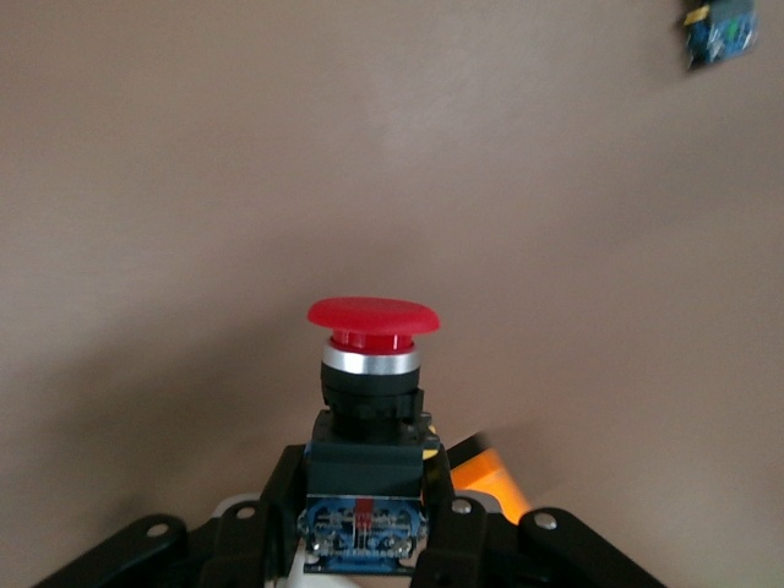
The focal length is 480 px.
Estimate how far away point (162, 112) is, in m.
0.367
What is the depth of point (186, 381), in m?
0.419
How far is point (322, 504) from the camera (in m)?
0.133
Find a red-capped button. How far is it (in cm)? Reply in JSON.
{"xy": [369, 325], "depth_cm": 12.9}
